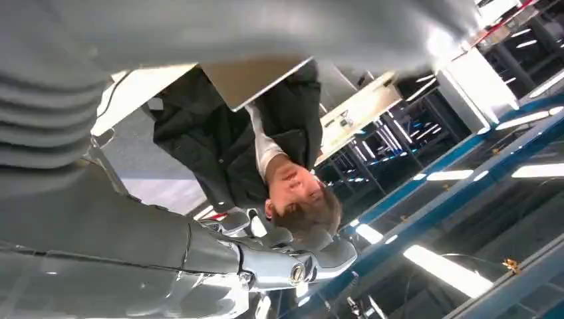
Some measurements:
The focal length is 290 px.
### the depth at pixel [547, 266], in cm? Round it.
192cm, roughly.

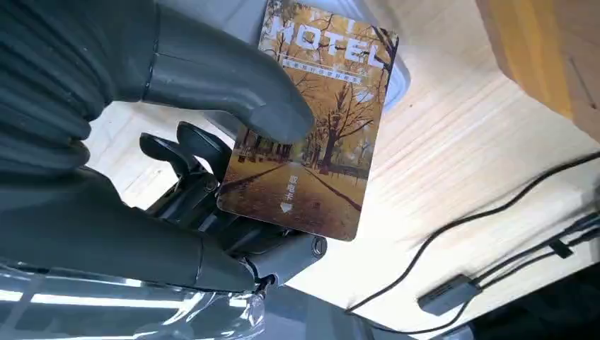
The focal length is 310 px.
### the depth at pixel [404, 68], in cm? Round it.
20cm, roughly.

